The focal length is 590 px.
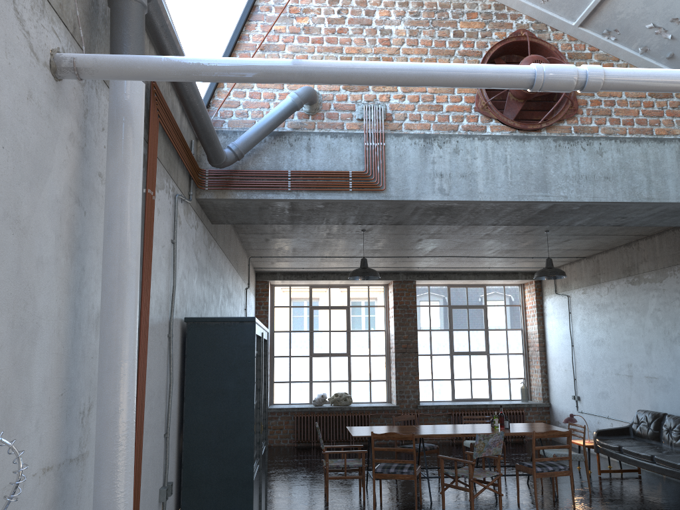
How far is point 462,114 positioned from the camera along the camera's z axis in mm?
5884

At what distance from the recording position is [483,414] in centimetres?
1335

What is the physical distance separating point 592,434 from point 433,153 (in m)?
8.63

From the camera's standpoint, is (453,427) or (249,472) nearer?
(249,472)

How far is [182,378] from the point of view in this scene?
4.85 m

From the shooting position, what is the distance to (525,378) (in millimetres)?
14516

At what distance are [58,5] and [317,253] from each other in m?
8.98

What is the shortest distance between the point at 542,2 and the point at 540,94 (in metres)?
0.89

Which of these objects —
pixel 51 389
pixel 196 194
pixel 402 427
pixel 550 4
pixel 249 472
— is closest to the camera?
pixel 51 389

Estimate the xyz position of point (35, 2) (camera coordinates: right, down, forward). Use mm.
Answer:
(-1084, -899, 2096)

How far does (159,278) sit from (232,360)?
1050 millimetres

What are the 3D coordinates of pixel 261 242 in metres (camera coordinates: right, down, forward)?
(-1.35, -0.21, 10.09)

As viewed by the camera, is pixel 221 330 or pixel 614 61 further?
pixel 614 61

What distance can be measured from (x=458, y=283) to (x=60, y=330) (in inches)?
507

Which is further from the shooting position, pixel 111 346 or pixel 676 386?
pixel 676 386

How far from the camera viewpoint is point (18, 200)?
1966 mm

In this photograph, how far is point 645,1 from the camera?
5.33m

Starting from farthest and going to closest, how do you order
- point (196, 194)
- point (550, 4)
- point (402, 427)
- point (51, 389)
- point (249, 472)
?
point (402, 427)
point (550, 4)
point (196, 194)
point (249, 472)
point (51, 389)

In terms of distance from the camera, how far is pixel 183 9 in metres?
4.38

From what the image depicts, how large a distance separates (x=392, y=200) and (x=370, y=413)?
8.82 m

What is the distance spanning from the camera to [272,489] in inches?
350

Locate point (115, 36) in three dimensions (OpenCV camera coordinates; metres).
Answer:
(-0.97, -0.94, 2.53)

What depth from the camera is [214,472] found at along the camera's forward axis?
14.9 ft
